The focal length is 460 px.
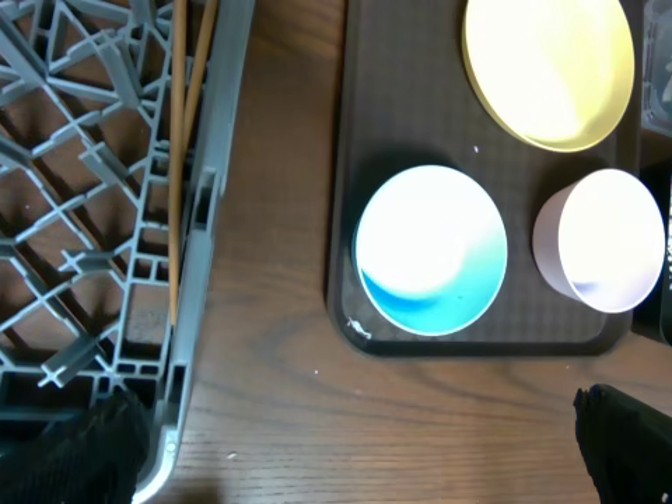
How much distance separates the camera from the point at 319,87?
34.5cm

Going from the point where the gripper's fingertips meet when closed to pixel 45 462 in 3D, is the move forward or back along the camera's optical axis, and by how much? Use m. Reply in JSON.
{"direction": "back", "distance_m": 0.024}

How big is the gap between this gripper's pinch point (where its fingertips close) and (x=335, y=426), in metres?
0.268

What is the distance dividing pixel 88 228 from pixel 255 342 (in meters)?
0.132

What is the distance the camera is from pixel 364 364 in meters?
0.353

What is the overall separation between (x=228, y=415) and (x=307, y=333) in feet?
0.257

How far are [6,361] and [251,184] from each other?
0.183 m

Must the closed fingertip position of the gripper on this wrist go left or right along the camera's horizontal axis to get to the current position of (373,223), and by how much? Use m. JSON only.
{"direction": "right", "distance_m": 0.025}

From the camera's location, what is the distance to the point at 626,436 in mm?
72

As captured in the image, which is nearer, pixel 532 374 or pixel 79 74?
pixel 79 74

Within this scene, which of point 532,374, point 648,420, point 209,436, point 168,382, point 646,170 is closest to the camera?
point 648,420

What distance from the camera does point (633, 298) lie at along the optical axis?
37.7 centimetres

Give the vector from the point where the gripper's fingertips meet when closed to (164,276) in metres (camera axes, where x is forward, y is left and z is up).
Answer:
(0.207, 0.115, 0.018)

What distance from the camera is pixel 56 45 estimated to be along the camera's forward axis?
0.915 feet

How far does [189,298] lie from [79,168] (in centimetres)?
14.0

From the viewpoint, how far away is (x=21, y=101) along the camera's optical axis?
28.3 centimetres

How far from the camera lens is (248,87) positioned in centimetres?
33.0

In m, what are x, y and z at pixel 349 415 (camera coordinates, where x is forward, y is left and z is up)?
(0.348, -0.010, -0.125)

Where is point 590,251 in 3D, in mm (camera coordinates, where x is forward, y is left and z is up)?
(407, -233, 1)

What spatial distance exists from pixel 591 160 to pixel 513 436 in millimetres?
264

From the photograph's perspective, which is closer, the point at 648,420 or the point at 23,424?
the point at 648,420

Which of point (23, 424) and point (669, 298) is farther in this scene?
point (669, 298)

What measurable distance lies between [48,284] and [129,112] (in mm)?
120

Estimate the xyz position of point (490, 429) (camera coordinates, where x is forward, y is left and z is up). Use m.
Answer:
(0.385, -0.133, -0.153)

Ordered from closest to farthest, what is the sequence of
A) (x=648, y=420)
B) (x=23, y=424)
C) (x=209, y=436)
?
(x=648, y=420) < (x=23, y=424) < (x=209, y=436)

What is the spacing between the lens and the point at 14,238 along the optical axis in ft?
0.884

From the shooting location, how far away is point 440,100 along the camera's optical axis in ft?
1.224
